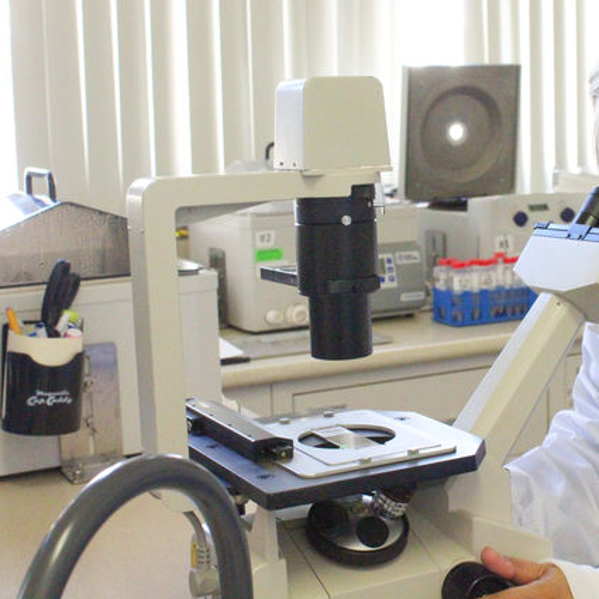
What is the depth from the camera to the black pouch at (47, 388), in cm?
152.1
